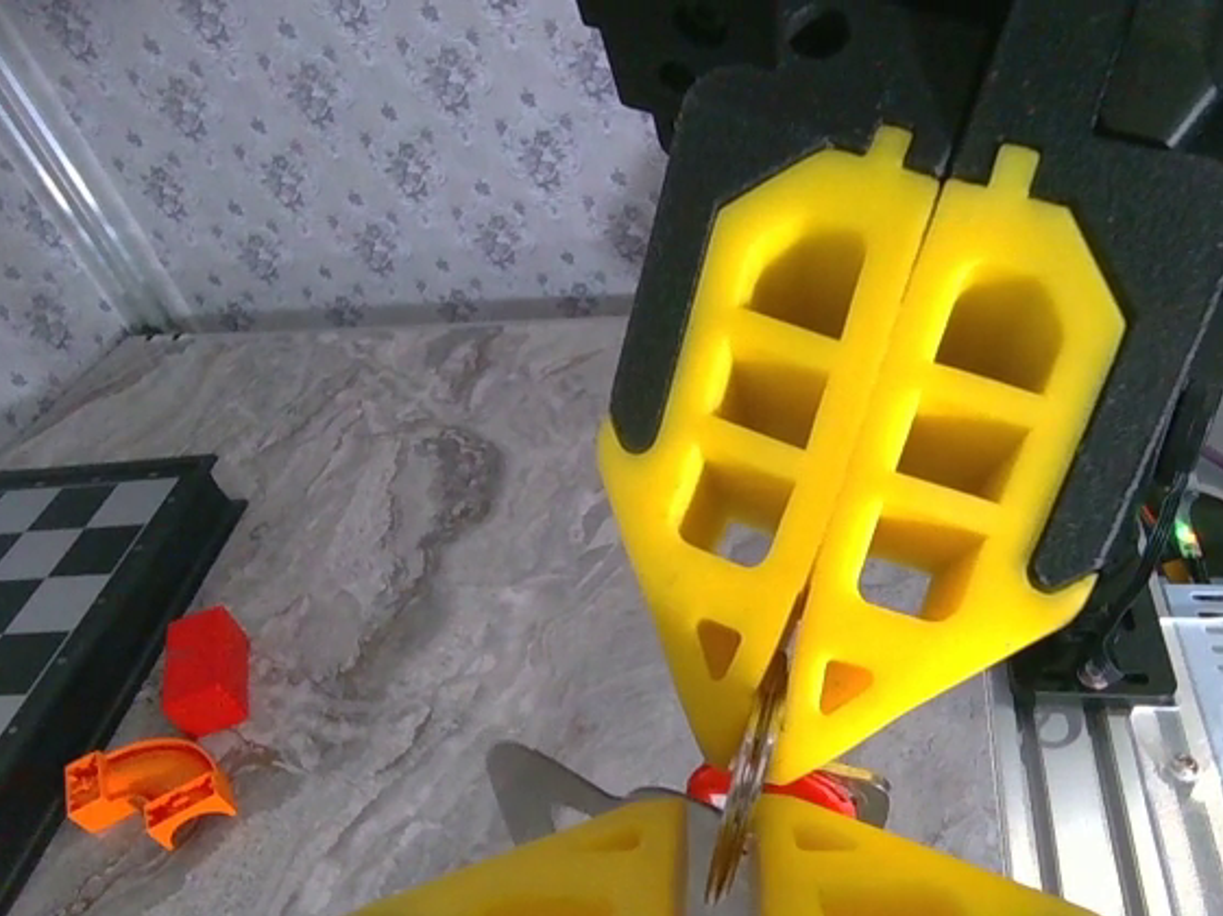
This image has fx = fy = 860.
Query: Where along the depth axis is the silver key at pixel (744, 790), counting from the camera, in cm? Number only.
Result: 8.6
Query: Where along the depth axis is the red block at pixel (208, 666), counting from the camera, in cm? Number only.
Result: 42.8
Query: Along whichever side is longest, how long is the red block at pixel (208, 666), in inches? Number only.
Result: 2.7
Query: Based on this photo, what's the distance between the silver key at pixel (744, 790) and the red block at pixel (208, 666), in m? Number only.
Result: 0.428
